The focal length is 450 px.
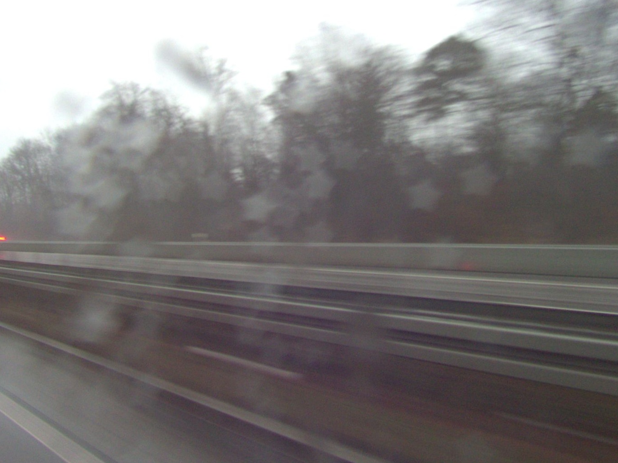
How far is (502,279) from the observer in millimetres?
3241

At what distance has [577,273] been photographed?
114 inches

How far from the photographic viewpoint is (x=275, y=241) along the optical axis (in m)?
4.78

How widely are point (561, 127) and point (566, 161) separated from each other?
2.12 metres

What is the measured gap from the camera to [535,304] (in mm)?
3527

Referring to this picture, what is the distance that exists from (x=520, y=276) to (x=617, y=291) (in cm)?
55

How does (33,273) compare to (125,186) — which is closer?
(33,273)

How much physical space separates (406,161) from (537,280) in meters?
35.6

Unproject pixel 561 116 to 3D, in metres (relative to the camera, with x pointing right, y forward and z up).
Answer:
(16.00, 29.46, 7.14)

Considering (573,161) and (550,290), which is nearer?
(550,290)

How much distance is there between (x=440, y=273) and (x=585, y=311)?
41.6 inches

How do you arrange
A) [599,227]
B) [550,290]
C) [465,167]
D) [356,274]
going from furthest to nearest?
[465,167], [356,274], [550,290], [599,227]

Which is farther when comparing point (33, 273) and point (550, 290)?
point (33, 273)

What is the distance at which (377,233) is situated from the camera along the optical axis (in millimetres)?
3828

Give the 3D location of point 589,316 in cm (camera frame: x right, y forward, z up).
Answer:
(203, 339, -60)

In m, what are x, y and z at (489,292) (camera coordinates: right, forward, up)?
(1.35, 3.46, -0.44)

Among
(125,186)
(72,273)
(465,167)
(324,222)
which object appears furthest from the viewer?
(125,186)

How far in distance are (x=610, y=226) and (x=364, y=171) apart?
33890 mm

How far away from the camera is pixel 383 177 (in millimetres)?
37976

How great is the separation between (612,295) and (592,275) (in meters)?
0.32

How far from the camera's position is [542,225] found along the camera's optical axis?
300 centimetres

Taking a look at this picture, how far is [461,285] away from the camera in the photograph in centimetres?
352

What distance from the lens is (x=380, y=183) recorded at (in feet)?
124
